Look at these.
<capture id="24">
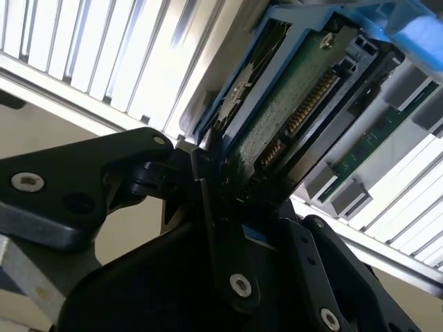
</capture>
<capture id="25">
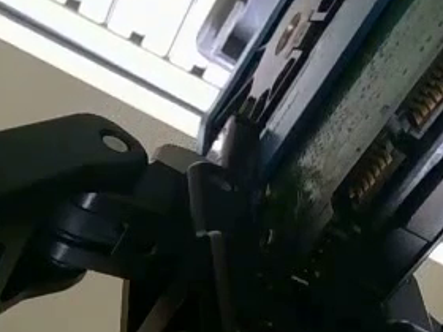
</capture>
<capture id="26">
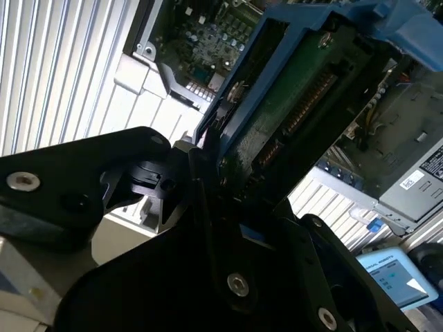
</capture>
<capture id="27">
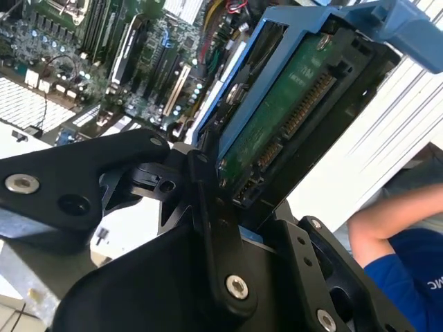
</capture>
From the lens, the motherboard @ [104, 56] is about forty centimetres away.
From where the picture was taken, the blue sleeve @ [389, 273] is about sixty-nine centimetres away.
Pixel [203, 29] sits thirty-two centimetres from the camera.
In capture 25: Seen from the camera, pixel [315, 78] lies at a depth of thirteen centimetres.
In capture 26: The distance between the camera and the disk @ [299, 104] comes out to nine centimetres.
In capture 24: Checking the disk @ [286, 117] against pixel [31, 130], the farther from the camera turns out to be pixel [31, 130].
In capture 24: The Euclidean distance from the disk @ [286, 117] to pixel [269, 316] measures seven centimetres.
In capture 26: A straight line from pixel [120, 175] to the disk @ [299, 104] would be seven centimetres long.
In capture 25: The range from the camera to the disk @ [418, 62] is ten centimetres.
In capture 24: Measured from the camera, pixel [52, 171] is seven centimetres away.
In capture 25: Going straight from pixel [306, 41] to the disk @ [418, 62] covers five centimetres.
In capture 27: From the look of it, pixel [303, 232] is ten centimetres from the camera.
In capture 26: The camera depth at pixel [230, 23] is thirty-eight centimetres.
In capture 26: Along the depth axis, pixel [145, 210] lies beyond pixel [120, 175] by forty-eight centimetres.
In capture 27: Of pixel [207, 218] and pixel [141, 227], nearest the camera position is pixel [207, 218].
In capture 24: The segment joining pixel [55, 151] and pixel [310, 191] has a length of twenty-five centimetres.
